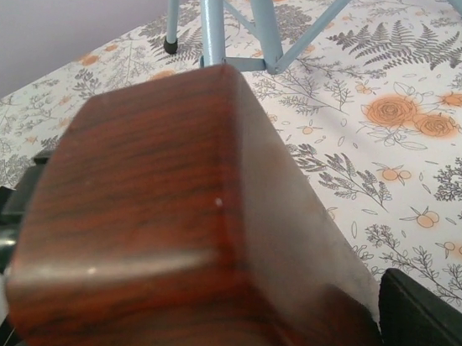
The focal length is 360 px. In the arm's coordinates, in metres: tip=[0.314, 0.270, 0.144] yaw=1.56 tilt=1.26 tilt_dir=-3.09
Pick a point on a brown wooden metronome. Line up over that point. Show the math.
Brown wooden metronome: at (184, 262)
Spot straight below the gripper: (263, 293)
Error right in the image ≈ 0.001 m
Error up in the image ≈ -0.023 m (measured in the arm's xy plane; from this camera angle, the point appears above the landing spot)
Image right, in the arm's axes = (cos(yaw), sin(yaw)) = (cos(1.56), sin(1.56)) = (0.011, 1.000)
Image up, in the arm's axes = (-sin(yaw), cos(yaw)) = (-1.000, 0.011)
Move = error right · image right + error up · image up = 0.001 · (0.011, 1.000) + (-0.023) · (-1.000, 0.011) = (0.023, 0.001) m
New position = tip + move = (0.314, 0.270) + (0.023, 0.001) = (0.337, 0.271) m
Distance to move = √(0.023² + 0.001²) = 0.023 m
Already lined up (within 0.02 m)? 0.023 ≥ 0.02, so no
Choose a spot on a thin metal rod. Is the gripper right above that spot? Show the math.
Thin metal rod: at (300, 44)
Spot straight below the gripper: (263, 293)
Error right in the image ≈ 0.019 m
Error up in the image ≈ 0.269 m
Image right, in the arm's axes = (cos(yaw), sin(yaw)) = (cos(1.56), sin(1.56)) = (0.011, 1.000)
Image up, in the arm's axes = (-sin(yaw), cos(yaw)) = (-1.000, 0.011)
Move = error right · image right + error up · image up = 0.019 · (0.011, 1.000) + 0.269 · (-1.000, 0.011) = (-0.269, 0.022) m
New position = tip + move = (0.314, 0.270) + (-0.269, 0.022) = (0.045, 0.292) m
Distance to move = √((-0.269)² + 0.022²) = 0.270 m
Lined up (within 0.02 m)? 0.270 ≥ 0.02, so no
